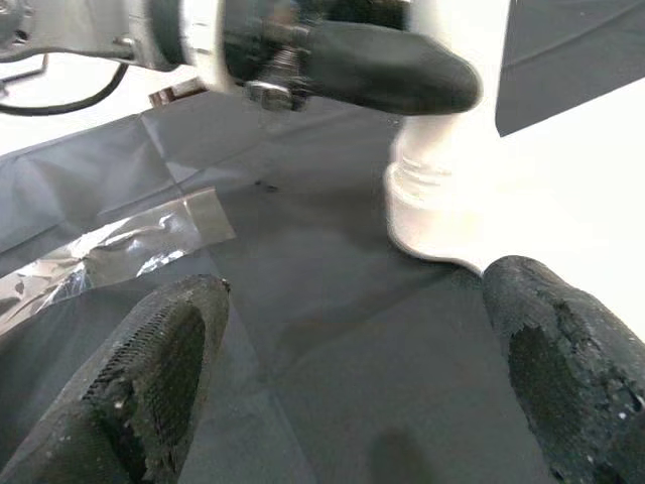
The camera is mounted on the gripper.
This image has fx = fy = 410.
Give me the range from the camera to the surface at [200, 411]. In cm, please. The surface at [200, 411] sits about 7.8 cm away.
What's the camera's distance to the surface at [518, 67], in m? That's 0.420 m.
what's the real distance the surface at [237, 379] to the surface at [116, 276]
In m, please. Roughly 0.116 m.
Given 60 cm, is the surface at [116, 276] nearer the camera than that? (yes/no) Yes.
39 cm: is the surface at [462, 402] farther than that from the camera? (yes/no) No.
